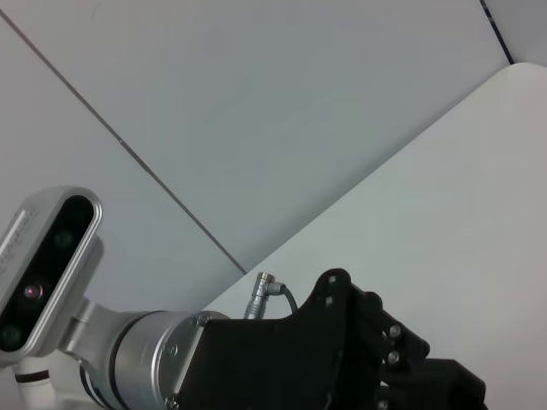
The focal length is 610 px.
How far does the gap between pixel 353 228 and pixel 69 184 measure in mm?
311

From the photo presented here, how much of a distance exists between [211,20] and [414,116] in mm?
276

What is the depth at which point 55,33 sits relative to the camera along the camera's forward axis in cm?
59.5

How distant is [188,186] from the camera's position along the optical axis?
2.289 feet

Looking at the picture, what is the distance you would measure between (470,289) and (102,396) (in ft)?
1.056

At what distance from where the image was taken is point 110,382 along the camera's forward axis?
0.327m

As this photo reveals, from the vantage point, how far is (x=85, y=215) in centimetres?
32.1

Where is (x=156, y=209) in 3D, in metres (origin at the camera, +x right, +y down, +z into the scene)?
(-0.134, 0.005, 0.698)

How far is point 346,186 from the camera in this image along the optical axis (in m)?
0.762

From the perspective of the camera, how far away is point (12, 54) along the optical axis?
59.1cm

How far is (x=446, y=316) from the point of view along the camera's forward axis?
51.8cm

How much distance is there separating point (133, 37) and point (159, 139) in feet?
0.360

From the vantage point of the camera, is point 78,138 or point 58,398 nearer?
point 58,398

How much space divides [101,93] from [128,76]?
0.033 metres

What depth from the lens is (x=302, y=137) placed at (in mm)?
718

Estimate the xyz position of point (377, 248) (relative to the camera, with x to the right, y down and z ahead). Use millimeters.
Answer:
(108, 45, 632)

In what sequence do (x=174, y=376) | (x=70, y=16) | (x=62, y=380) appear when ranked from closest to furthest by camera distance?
(x=174, y=376), (x=62, y=380), (x=70, y=16)

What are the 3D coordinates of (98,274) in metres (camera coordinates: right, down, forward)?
(-0.202, 0.080, 0.710)

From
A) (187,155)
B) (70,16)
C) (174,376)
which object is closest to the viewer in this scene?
(174,376)

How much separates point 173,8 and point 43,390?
1.303ft

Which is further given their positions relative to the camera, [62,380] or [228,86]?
[228,86]

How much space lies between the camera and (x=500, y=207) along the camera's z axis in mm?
574
